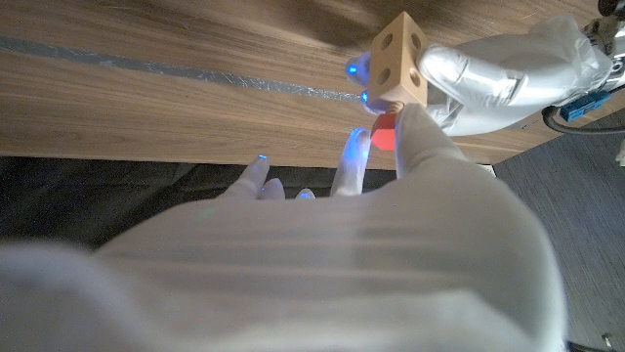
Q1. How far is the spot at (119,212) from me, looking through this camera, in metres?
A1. It's roughly 0.420 m from the lens.

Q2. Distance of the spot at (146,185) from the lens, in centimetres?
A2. It's 44.9 cm away.

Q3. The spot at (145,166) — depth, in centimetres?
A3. Depth: 45.4 cm.

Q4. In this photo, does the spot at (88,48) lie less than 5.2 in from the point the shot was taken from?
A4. Nope.

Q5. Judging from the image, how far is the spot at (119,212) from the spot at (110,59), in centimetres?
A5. Just about 28.7 cm.

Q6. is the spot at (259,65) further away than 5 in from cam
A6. Yep.

